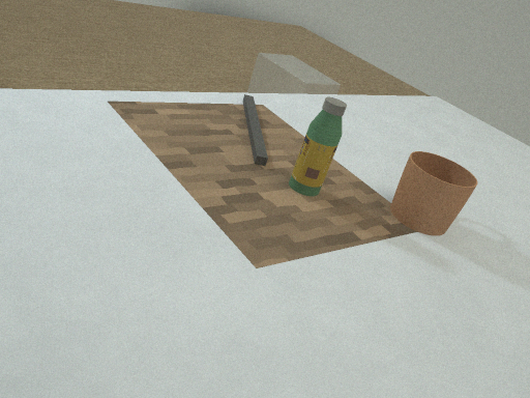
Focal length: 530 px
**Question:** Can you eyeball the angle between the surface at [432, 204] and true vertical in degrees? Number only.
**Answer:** 4

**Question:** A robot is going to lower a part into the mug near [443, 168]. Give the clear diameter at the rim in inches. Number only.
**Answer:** 3.7

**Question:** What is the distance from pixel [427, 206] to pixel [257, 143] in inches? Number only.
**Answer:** 10.4

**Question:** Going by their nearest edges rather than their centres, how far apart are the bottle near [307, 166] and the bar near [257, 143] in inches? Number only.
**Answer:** 1.8

